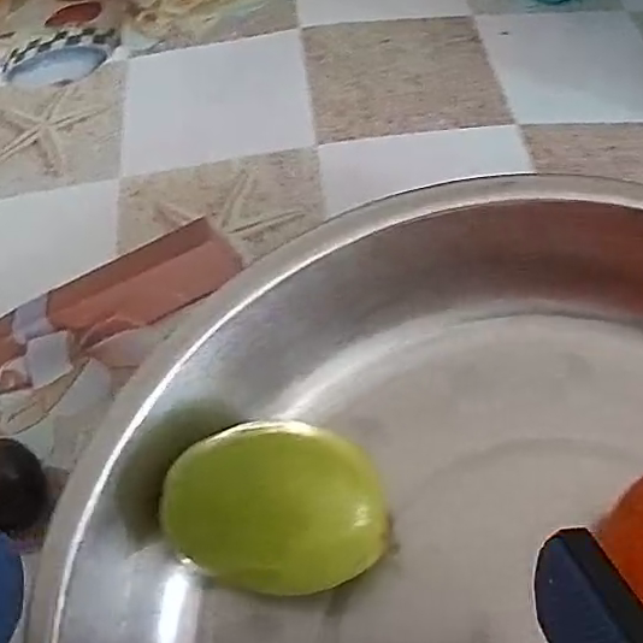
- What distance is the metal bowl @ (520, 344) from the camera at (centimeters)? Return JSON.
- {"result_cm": 18.8}
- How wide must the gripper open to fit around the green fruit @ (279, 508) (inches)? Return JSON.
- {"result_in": 1.9}
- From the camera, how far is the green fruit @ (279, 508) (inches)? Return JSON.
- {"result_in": 5.9}
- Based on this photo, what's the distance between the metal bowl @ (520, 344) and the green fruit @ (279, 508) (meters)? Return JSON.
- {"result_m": 0.082}
